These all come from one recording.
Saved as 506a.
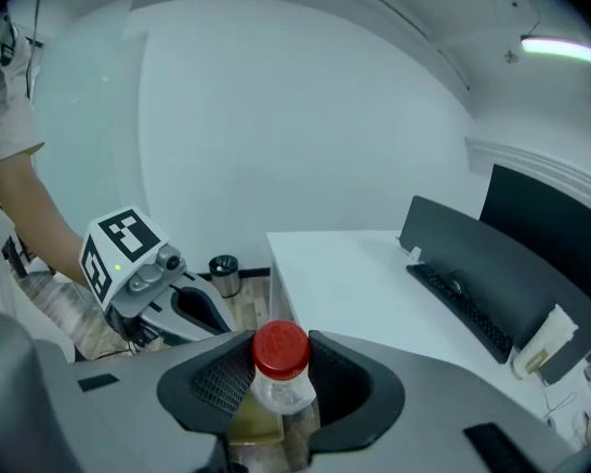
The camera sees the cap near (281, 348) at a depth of 8.7 cm.
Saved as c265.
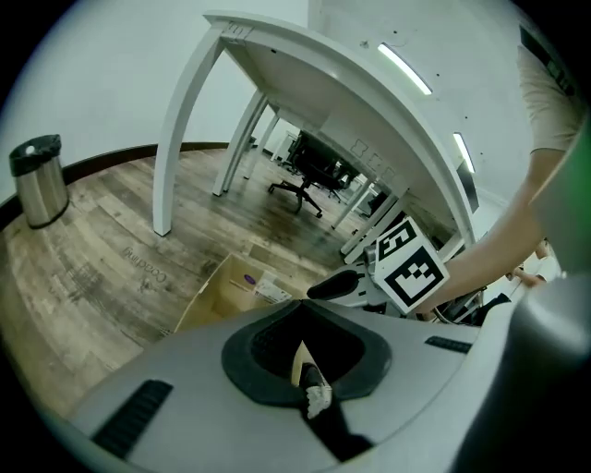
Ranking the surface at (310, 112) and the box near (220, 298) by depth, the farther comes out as the surface at (310, 112).
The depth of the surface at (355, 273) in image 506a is 50.8 cm.
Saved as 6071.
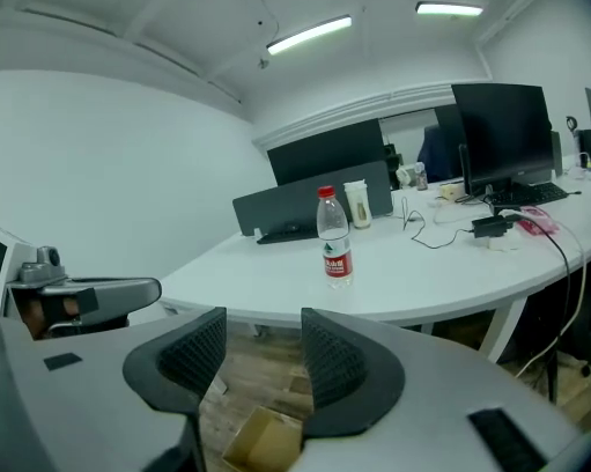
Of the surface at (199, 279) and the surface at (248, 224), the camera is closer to the surface at (199, 279).
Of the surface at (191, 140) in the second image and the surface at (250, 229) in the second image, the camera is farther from the surface at (191, 140) in the second image.
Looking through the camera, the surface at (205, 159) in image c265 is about 116.9 cm away.
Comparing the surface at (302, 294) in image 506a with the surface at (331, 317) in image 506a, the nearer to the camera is the surface at (331, 317) in image 506a.
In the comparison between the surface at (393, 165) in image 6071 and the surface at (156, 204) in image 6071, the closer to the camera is the surface at (156, 204) in image 6071.
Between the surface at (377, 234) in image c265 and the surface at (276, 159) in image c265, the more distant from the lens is the surface at (276, 159) in image c265.
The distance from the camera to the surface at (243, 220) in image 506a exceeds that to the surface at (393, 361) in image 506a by 124.7 cm.
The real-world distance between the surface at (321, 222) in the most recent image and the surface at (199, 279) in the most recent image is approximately 53.9 cm.
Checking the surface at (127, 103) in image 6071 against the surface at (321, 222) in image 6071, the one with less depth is the surface at (321, 222) in image 6071.
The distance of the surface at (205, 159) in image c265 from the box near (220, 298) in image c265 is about 140.9 cm.
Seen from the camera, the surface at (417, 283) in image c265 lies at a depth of 10.9 cm.
